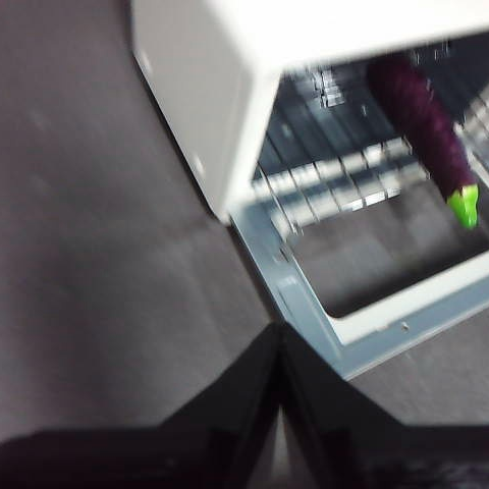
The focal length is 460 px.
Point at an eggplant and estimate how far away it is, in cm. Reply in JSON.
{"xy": [424, 116], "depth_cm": 37.3}
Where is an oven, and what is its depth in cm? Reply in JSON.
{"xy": [201, 83], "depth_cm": 31.2}
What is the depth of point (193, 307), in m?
0.39
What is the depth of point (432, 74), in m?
0.48
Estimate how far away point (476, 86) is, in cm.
45.5
